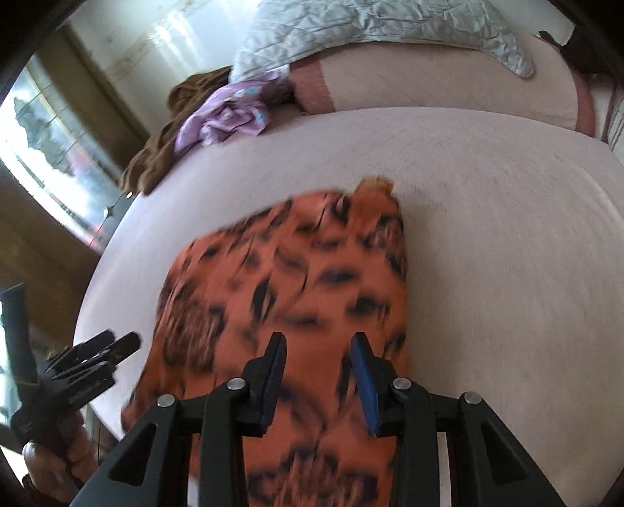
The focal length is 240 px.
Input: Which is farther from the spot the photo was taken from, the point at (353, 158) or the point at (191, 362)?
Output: The point at (353, 158).
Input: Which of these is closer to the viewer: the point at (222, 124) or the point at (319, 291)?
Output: The point at (319, 291).
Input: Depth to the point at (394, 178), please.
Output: Approx. 26.6 cm.
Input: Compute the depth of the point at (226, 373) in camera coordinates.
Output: Approx. 15.7 cm.
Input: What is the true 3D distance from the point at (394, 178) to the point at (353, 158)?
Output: Approx. 7.5 cm.
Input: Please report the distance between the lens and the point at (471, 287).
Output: Approx. 17.6 cm.
